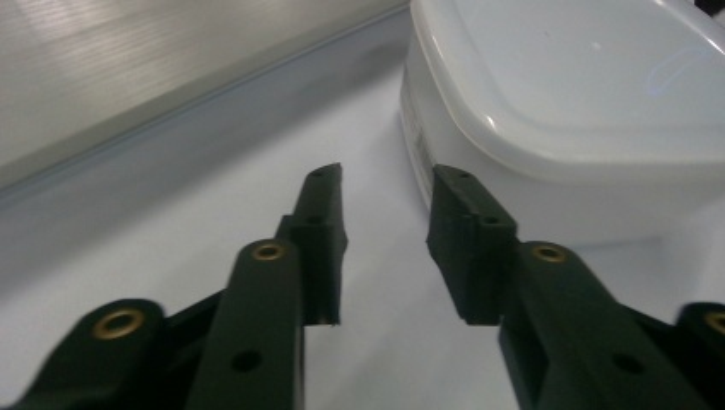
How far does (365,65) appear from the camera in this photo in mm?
221

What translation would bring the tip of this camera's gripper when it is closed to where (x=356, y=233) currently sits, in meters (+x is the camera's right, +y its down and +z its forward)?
(-0.012, 0.010, 0.044)

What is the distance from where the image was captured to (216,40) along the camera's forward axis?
193mm

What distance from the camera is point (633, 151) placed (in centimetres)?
11.1

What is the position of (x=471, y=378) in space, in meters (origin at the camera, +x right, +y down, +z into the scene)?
(0.037, 0.060, 0.127)

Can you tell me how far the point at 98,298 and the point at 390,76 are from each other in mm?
178

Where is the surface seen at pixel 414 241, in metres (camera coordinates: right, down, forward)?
(0.022, 0.015, 0.156)

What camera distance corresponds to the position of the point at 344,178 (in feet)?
0.561

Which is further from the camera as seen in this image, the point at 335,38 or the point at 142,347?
the point at 335,38

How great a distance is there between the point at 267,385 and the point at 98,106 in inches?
6.40

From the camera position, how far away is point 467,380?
0.126m

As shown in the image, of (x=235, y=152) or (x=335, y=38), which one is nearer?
(x=235, y=152)

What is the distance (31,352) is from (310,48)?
18.7cm

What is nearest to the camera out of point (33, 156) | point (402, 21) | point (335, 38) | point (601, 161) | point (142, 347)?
point (142, 347)

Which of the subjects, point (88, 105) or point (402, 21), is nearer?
point (88, 105)

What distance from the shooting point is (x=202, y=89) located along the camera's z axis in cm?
17.8

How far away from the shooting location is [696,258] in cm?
16.7

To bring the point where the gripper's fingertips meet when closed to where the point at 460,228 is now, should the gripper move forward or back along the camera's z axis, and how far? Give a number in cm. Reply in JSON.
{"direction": "back", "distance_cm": 2.6}

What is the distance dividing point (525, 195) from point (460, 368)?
0.063m

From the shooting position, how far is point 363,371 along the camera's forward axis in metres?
0.124

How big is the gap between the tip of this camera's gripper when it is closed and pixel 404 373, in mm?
57

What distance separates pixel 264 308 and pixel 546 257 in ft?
0.181

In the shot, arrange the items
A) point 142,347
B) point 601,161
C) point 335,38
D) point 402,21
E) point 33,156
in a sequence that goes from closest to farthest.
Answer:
point 142,347 → point 601,161 → point 33,156 → point 335,38 → point 402,21

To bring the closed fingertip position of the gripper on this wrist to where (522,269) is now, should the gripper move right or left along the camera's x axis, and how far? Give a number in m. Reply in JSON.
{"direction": "right", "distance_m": 0.021}

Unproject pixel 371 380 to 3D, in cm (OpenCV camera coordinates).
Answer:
(0.3, 5.8, 12.3)

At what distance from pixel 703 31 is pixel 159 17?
0.257 m

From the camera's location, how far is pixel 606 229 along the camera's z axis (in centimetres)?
15.6
